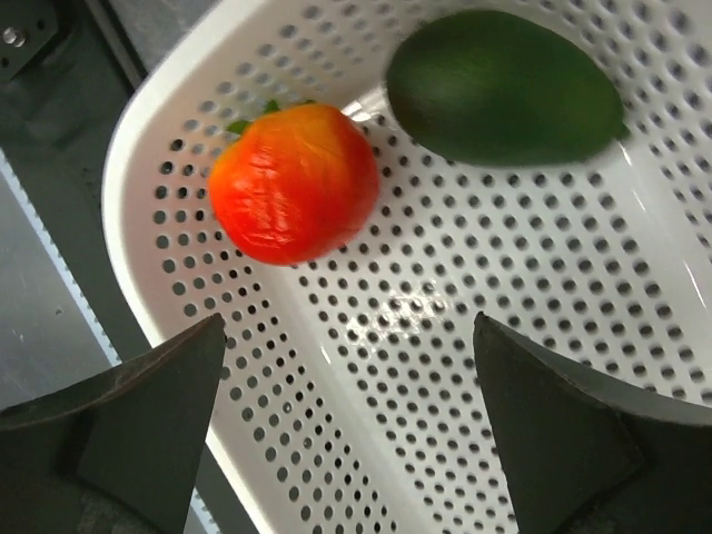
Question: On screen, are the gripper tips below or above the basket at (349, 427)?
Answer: Above.

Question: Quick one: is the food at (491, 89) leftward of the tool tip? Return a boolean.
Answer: False

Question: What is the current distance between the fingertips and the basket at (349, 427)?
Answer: 139 millimetres.

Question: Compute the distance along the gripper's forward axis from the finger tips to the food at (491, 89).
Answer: 73 millimetres.

